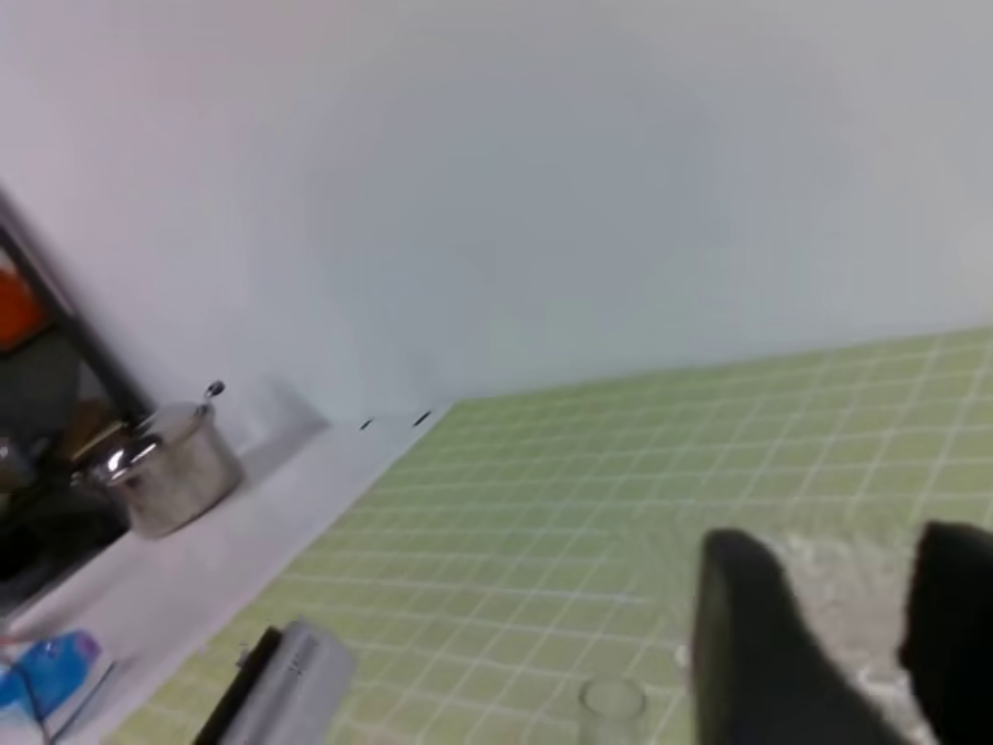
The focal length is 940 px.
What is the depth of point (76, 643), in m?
1.075
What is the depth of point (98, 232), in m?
1.673
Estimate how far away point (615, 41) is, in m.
0.859
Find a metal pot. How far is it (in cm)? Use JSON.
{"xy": [171, 469], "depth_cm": 144.5}
